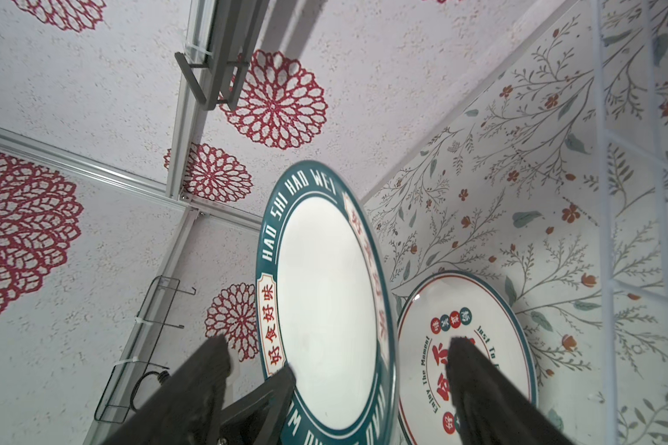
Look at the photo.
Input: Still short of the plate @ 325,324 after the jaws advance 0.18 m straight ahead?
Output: No.
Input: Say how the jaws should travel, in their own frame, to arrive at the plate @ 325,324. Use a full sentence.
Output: It's 0.007 m to the left, 0.076 m down and 0.074 m forward.
